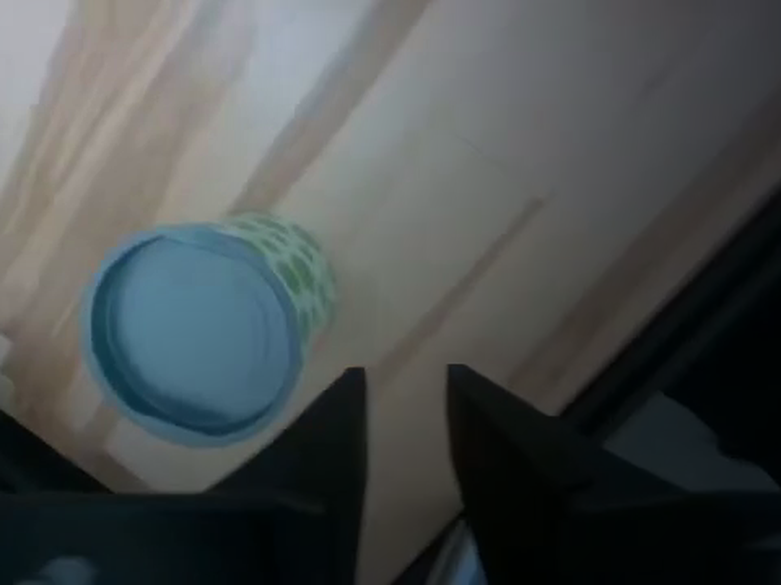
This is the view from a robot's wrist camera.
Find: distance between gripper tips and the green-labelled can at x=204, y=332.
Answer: 7.0cm
